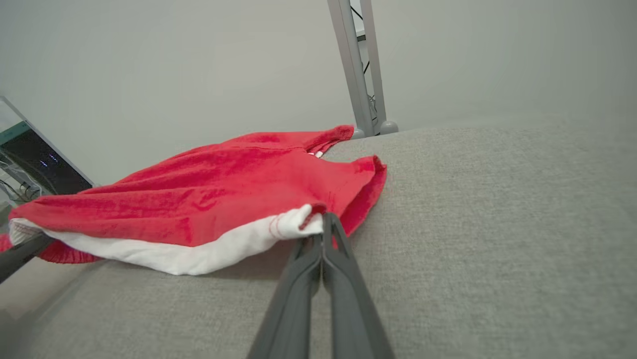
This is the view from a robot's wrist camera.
Operator: Estimate the distance from the camera to the spot at pixel <487, 78>. Answer in a sentence.
Robot: The camera is separated from the spot at pixel <487, 78> by 45 centimetres.
Operator: The garment @ <198, 205> — depth? Answer in a sentence.
Robot: Relative to the camera, the garment @ <198, 205> sits at a depth of 21 centimetres.
Operator: At what distance from the camera does the spot at pixel <463, 82> appear? Answer in a sentence.
Robot: In this image, the depth of the spot at pixel <463, 82> is roughly 46 centimetres.
Operator: From where this photo was taken, how far away is the spot at pixel <79, 30>? Answer in a sentence.
Robot: Relative to the camera, the spot at pixel <79, 30> sits at a depth of 52 centimetres.
Operator: What depth does the camera see the spot at pixel <477, 237> at? Answer in a sentence.
Robot: As far as I can tell, the spot at pixel <477, 237> is 14 centimetres from the camera.
Operator: how far away is the spot at pixel <477, 237> from the garment @ <198, 205>
Answer in a sentence.
Robot: The straight-line distance between the garment @ <198, 205> and the spot at pixel <477, 237> is 20 centimetres.
